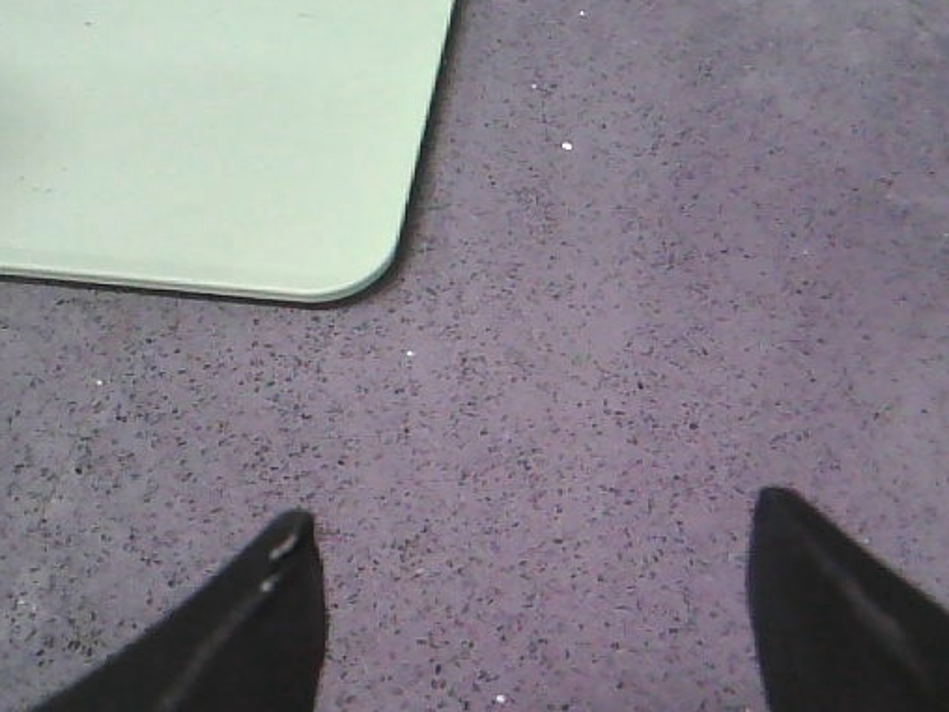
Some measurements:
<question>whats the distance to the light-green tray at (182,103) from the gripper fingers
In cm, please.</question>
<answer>About 41.1cm</answer>
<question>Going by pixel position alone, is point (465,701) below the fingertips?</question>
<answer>Yes</answer>
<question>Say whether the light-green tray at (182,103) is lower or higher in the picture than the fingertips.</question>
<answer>Higher</answer>
